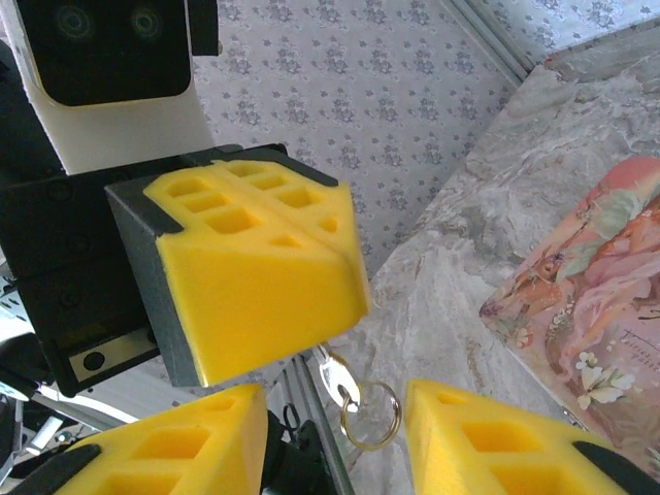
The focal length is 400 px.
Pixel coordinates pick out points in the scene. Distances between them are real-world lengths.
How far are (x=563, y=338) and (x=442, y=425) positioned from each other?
244mm

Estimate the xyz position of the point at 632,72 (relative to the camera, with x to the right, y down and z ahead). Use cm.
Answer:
(38.8, -22.6, 51.4)

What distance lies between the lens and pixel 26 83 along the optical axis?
4.20 inches

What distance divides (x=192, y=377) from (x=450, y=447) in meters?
0.052

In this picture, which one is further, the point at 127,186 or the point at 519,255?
the point at 519,255

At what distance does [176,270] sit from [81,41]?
7.9cm

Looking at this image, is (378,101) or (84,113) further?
(378,101)

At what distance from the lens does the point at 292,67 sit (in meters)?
0.716

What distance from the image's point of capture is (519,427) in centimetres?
7.0

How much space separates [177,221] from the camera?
0.081m

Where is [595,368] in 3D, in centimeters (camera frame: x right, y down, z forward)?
(15.9, 7.3, 24.0)

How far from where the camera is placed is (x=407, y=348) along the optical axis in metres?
0.543

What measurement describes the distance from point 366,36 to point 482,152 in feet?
0.978

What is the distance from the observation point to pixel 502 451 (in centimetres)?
7.3

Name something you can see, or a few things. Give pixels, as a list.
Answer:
- thin key ring [371, 418]

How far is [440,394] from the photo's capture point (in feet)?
0.269

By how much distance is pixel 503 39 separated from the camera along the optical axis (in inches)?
30.16

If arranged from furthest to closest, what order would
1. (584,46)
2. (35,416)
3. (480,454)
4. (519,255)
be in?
(584,46)
(35,416)
(519,255)
(480,454)
